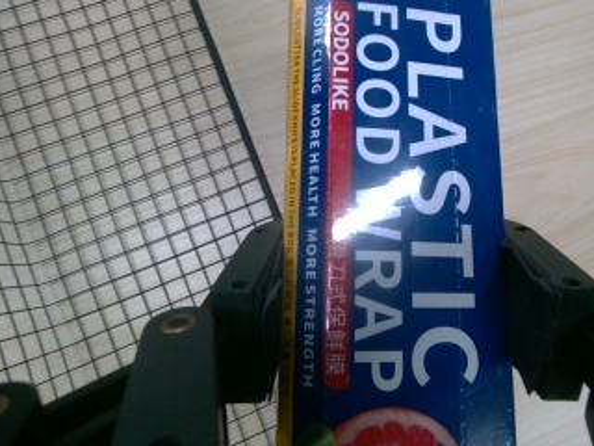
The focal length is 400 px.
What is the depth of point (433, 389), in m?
0.07
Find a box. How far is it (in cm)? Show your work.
Position in the image: (396, 365)
Endpoints: (286, 222), (502, 222)
Size in the image = 502 − 286 = 216 px
True size ≈ 4.1 cm
Depth = focal length × true size / size in the image = 400 × 4.1 / 216 = 7.6 cm
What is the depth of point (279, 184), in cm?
24.8
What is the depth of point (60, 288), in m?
0.23
